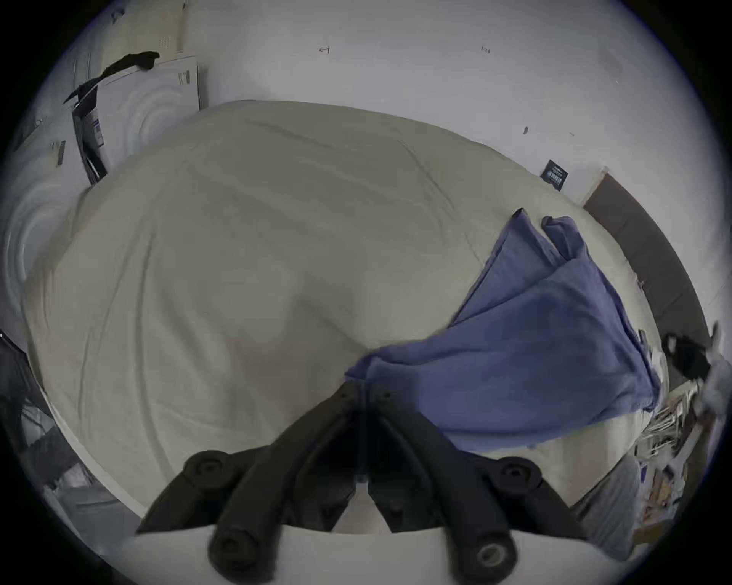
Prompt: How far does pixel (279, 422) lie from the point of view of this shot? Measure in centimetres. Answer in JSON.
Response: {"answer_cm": 11.6}

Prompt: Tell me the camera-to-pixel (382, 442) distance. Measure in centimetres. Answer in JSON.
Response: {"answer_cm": 7.8}

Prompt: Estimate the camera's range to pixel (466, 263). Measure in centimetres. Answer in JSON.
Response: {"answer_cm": 22.0}

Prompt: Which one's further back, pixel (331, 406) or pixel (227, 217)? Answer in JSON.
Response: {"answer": "pixel (227, 217)"}

